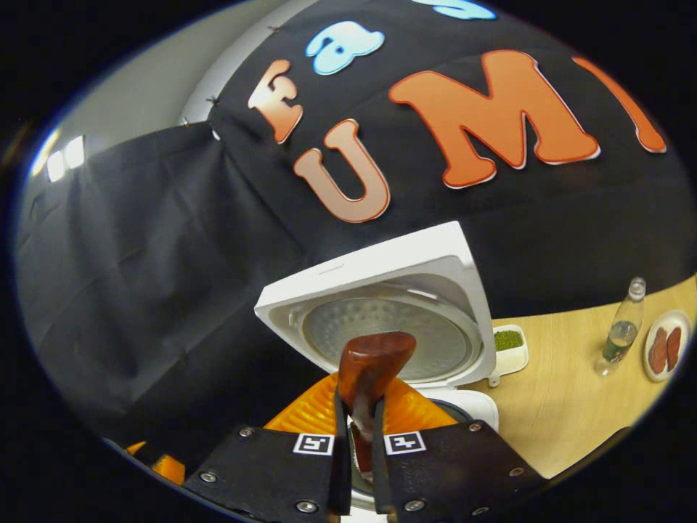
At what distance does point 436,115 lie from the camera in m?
0.337

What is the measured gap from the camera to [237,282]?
0.766m

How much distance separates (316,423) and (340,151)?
55.2 centimetres

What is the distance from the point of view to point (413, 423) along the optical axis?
0.244 feet

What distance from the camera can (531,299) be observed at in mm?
441

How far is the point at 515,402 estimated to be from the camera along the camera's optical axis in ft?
0.840

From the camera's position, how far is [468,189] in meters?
0.408

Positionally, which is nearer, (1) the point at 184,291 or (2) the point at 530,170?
(2) the point at 530,170

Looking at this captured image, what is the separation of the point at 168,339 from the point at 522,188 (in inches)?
45.43

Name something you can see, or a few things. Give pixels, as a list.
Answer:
- cooker lid (390, 319)
- clear bottle (621, 335)

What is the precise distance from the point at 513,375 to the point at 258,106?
963 millimetres

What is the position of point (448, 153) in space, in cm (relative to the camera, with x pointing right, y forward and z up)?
(19.4, 37.8, 24.2)

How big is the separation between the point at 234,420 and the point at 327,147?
110.4 cm

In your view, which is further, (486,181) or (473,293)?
(486,181)

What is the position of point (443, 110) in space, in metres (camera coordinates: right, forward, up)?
(0.176, 0.323, 0.328)

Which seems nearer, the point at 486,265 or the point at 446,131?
the point at 446,131

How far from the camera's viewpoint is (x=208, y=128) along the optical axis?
0.525 metres

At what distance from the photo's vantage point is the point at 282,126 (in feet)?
1.673
